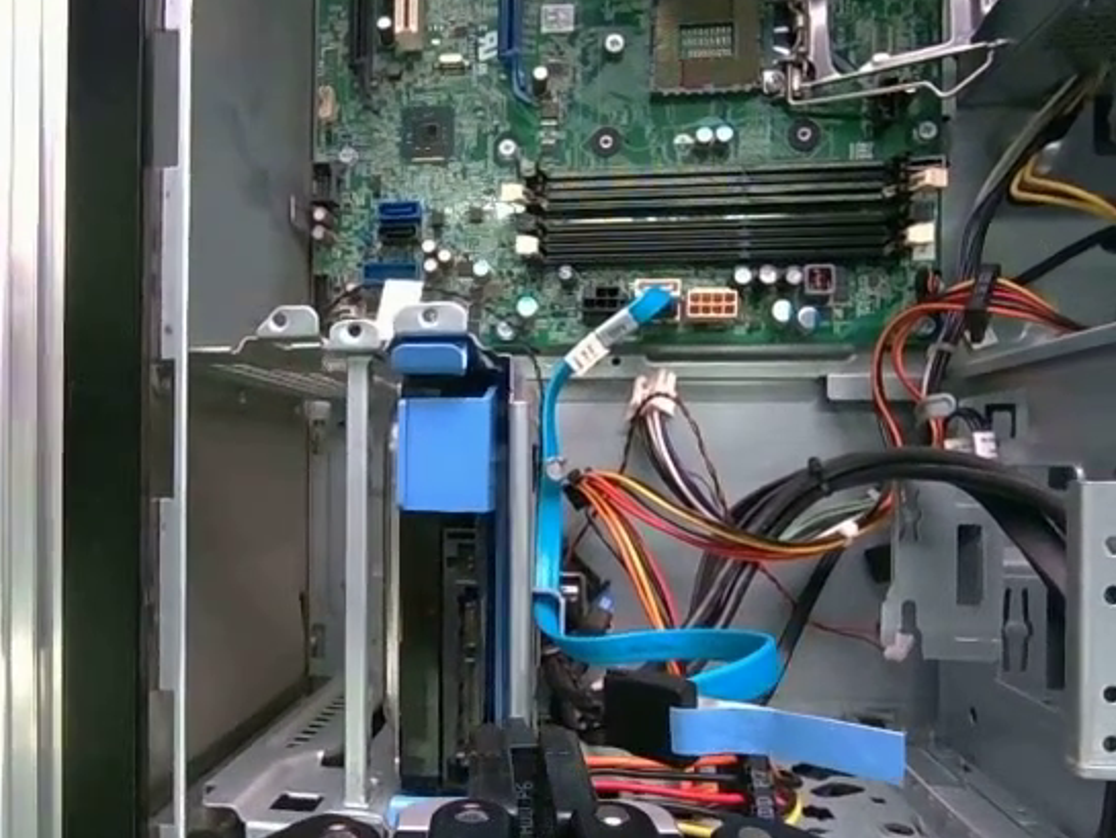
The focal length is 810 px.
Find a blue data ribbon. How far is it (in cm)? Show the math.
Pixel: (789, 738)
Endpoints: (670, 724), (903, 755)
Size in pixels = √((903 − 670)² + (755 − 724)²) = 235 px
Real size ≈ 3.4 cm
Depth = focal length × real size ÷ size in pixels = 810 × 3.4 ÷ 235 = 11.7 cm
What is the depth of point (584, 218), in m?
0.318
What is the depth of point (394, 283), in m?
0.278
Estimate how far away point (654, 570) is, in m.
0.269
